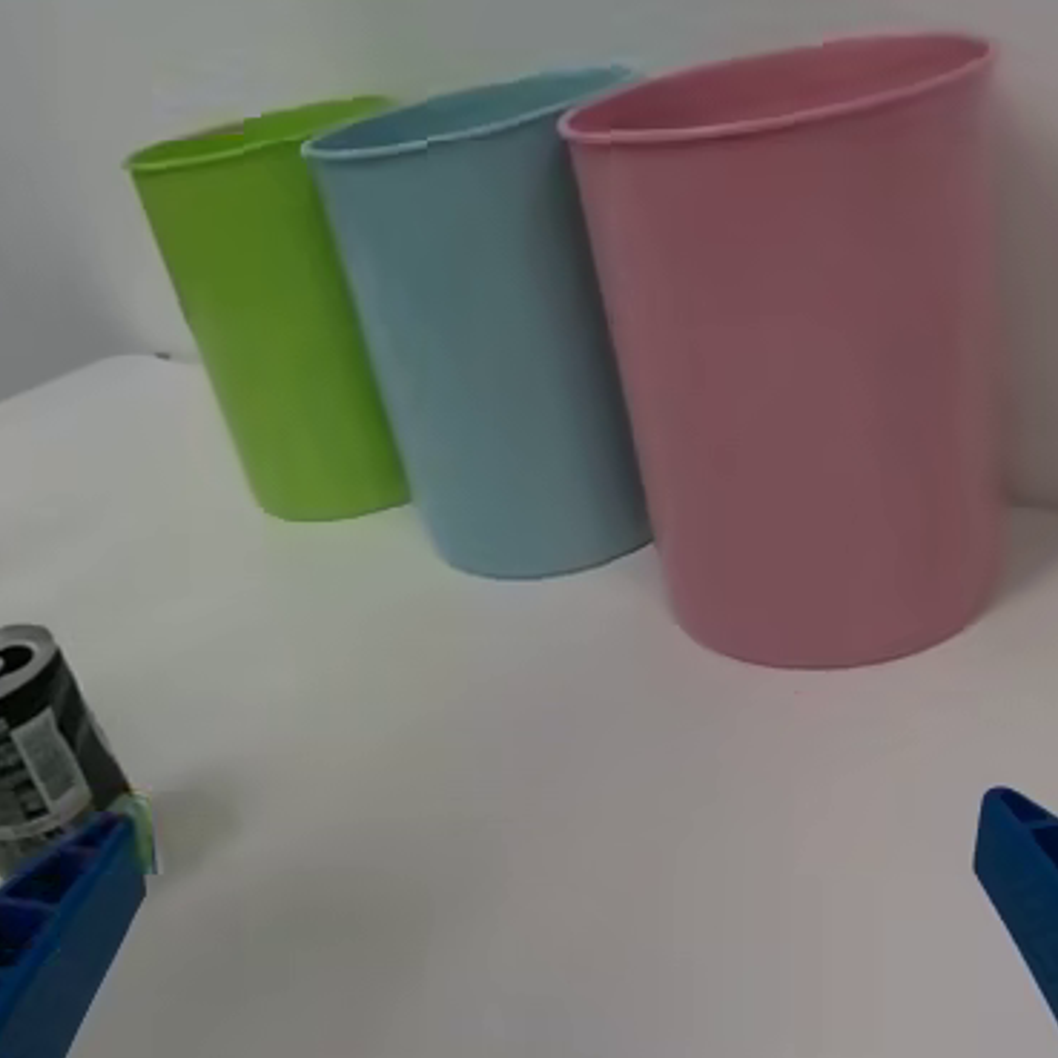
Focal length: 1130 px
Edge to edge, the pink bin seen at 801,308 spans 14.4 centimeters.
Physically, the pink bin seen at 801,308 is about 26.2 centimeters in length.
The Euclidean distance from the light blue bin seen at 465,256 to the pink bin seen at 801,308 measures 16.8 centimeters.
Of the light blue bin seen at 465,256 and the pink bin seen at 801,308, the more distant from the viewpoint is the light blue bin.
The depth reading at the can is 38.1 centimeters.
